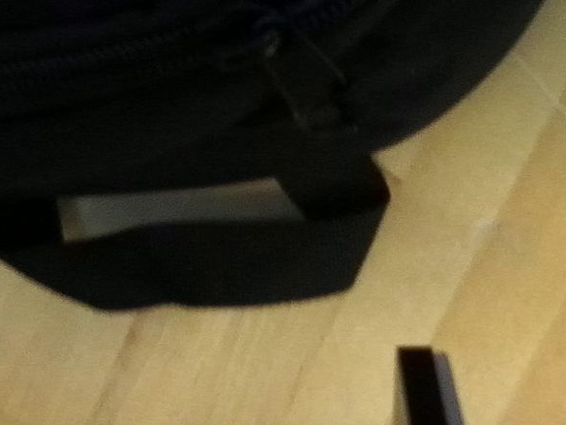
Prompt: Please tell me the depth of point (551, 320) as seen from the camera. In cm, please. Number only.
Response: 28.5

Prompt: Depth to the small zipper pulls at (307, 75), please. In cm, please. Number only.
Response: 19.1

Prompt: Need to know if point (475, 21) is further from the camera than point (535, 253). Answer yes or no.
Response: no

